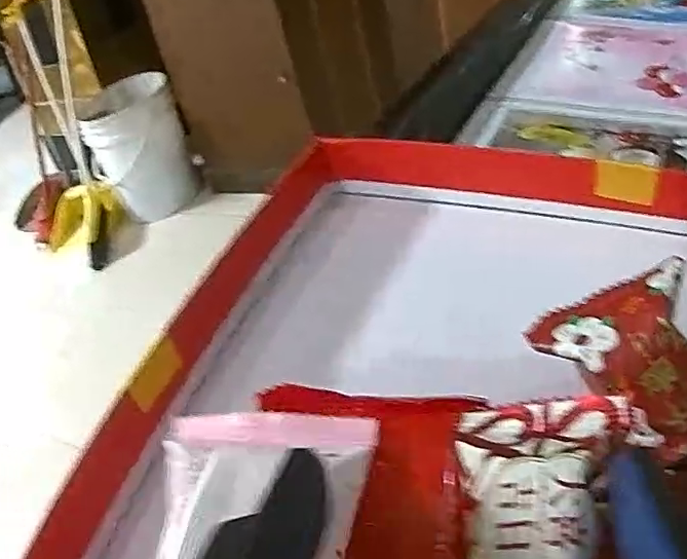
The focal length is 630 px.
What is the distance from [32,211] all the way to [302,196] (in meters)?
2.119

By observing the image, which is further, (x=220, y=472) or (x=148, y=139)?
(x=148, y=139)

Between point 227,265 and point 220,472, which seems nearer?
point 220,472

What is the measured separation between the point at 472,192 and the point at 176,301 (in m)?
1.389

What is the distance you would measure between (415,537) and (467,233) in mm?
152

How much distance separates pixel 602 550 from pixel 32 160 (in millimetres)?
2913

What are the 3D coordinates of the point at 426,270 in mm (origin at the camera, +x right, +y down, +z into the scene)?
(32, -3, 242)

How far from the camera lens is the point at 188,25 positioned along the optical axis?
150.1 cm

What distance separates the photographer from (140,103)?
167.1cm

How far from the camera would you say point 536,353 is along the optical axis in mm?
202

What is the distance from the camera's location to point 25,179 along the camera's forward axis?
2437 millimetres

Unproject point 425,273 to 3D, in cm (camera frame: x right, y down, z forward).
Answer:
(3.1, -0.2, 24.1)

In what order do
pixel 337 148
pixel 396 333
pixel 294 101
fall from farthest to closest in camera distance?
pixel 294 101 > pixel 337 148 > pixel 396 333

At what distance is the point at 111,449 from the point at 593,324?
0.489 ft

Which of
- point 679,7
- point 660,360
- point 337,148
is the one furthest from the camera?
point 679,7

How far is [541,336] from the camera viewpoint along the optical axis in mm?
181

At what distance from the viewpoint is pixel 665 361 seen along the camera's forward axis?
0.151m

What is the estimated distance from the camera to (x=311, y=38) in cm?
144.0

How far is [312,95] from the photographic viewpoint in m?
1.521

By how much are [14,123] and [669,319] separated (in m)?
3.594

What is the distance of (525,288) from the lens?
0.226m

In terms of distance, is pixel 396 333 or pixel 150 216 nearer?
pixel 396 333

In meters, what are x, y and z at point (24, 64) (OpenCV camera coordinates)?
(-1.065, -0.683, 1.794)
